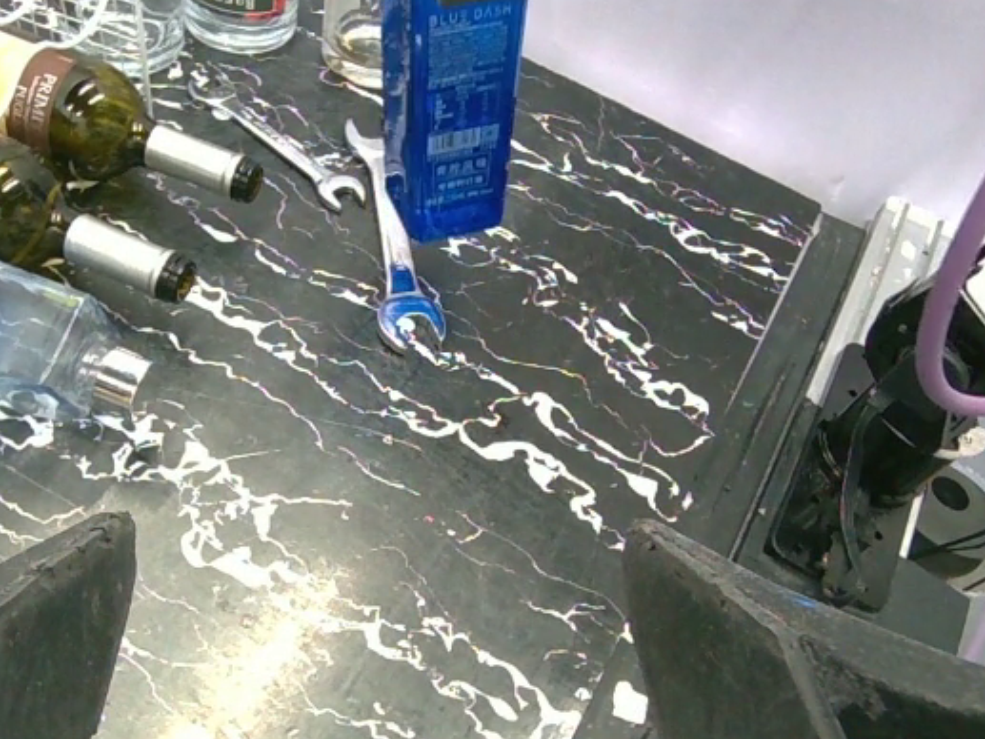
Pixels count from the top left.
If this photo were rotated 90 degrees counterclockwise, would the blue bottle seen at [452, 46] be below or above the wine bottle seen at [75, 109]? Answer: above
Suppose the blue bottle seen at [452, 46] is pushed on its left side, camera view. Does it slide toward the wine bottle seen at [75, 109]? Answer: no
